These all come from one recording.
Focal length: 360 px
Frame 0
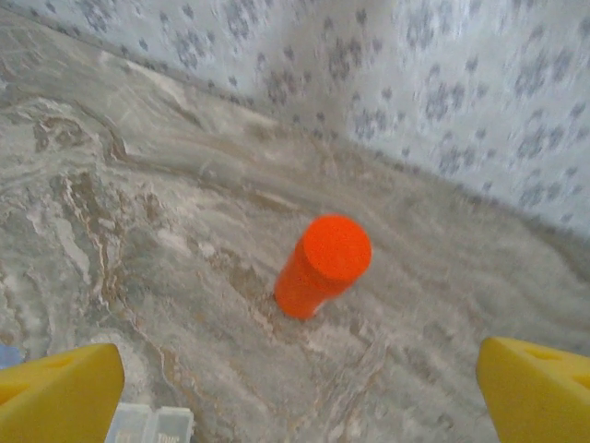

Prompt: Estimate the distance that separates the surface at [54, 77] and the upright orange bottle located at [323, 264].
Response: The distance is about 0.376 metres.

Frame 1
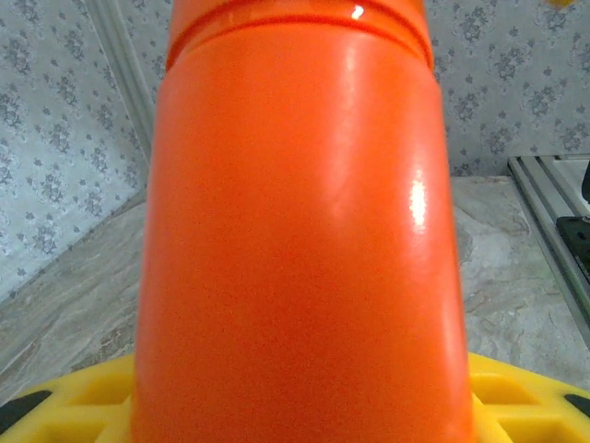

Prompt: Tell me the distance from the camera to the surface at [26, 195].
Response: Estimated at 0.557 metres.

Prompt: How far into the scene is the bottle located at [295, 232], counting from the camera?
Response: 0.046 metres from the camera.

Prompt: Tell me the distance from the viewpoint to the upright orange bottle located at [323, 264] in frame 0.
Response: 0.242 metres.

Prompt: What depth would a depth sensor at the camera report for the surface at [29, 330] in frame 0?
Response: About 0.275 metres.

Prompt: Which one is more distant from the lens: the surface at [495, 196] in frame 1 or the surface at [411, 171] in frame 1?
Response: That would be the surface at [495, 196] in frame 1.

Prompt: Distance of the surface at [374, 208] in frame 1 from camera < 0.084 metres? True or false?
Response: true

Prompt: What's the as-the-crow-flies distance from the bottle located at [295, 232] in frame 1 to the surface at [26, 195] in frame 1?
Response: ~0.667 metres

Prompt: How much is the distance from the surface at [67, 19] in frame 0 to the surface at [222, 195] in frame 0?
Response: It's about 0.304 metres.

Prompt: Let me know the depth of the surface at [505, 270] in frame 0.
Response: The camera is 0.419 metres from the surface at [505, 270] in frame 0.

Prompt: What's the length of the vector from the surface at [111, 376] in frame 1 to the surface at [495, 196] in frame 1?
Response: Straight line: 0.598 metres.

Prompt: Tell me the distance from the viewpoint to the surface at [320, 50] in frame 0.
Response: The depth is 0.377 metres.

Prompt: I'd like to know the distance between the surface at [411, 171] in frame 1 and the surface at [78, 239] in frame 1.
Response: Approximately 0.721 metres.

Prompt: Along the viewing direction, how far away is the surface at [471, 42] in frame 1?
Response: Approximately 0.574 metres.

